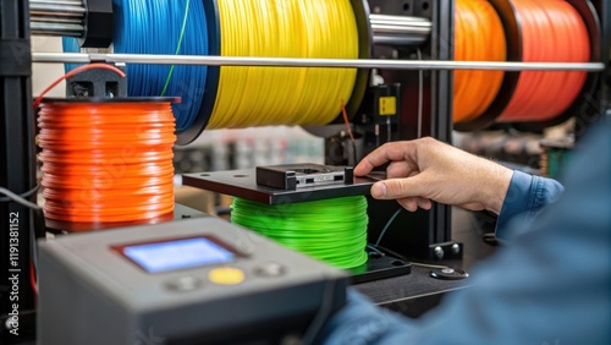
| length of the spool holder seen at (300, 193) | 11.0in |
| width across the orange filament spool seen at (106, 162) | 5.3in |
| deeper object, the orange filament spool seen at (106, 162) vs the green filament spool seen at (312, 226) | the green filament spool |
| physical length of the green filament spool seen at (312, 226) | 6.4in |
